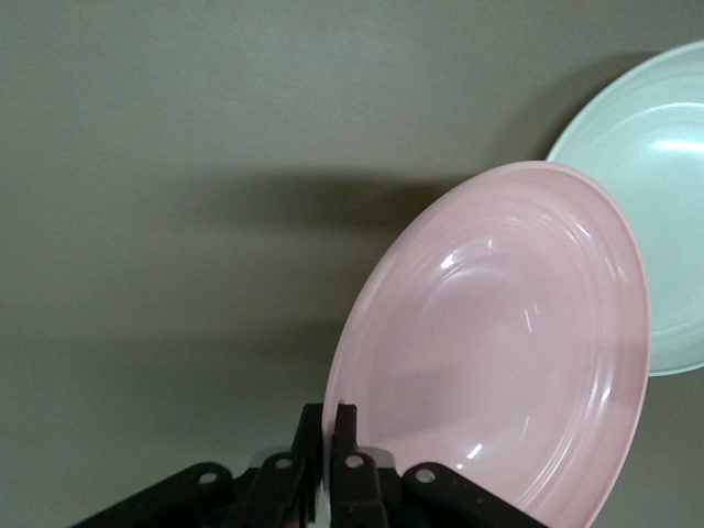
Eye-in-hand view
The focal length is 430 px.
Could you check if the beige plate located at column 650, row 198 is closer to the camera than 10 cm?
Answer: no
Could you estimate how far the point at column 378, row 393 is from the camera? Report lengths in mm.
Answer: 162 mm
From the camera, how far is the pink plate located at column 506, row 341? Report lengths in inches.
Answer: 7.5 in
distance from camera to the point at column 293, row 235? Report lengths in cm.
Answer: 25.7 cm
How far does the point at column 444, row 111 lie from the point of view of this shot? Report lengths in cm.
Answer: 23.9 cm
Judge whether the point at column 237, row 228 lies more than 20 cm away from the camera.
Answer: yes
